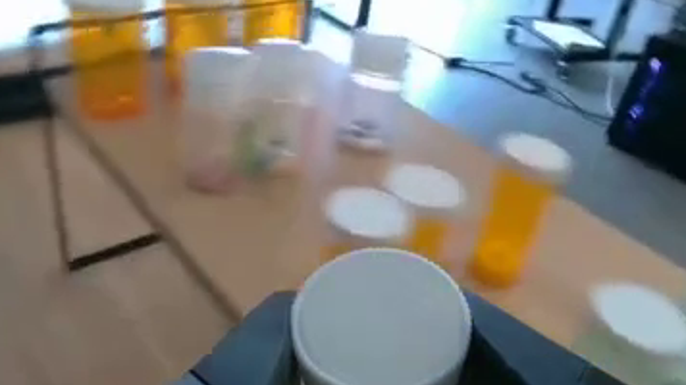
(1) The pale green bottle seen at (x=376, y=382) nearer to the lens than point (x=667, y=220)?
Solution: yes
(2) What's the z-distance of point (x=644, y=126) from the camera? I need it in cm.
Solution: roughly 271.2 centimetres
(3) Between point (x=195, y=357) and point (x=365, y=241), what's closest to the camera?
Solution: point (x=365, y=241)
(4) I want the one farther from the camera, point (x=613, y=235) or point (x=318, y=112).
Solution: point (x=318, y=112)
